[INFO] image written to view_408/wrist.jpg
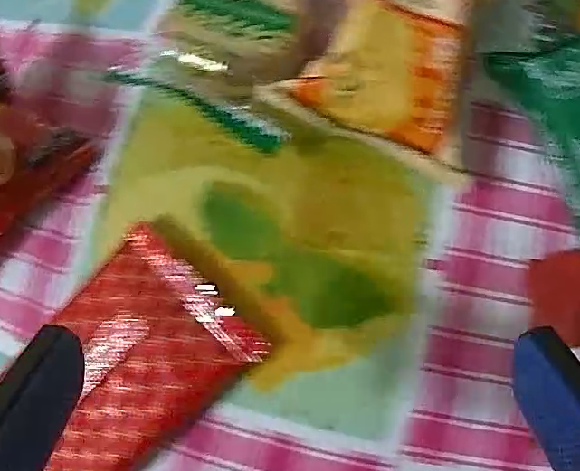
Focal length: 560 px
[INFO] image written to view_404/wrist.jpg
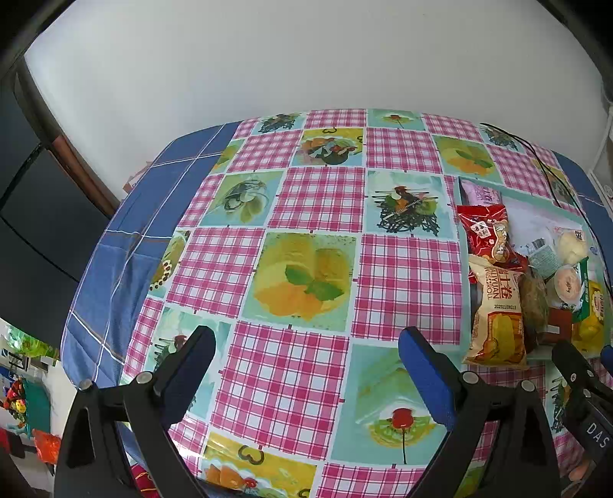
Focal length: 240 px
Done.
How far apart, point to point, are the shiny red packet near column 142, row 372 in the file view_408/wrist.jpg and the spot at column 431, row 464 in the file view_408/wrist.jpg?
They're about 9.1 cm apart.
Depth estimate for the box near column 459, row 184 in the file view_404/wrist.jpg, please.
It's about 24.7 cm away.
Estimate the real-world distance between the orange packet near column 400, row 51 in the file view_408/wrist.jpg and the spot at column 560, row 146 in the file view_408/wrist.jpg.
I get 5.7 cm.
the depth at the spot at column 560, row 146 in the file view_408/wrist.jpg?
About 15.2 cm from the camera.
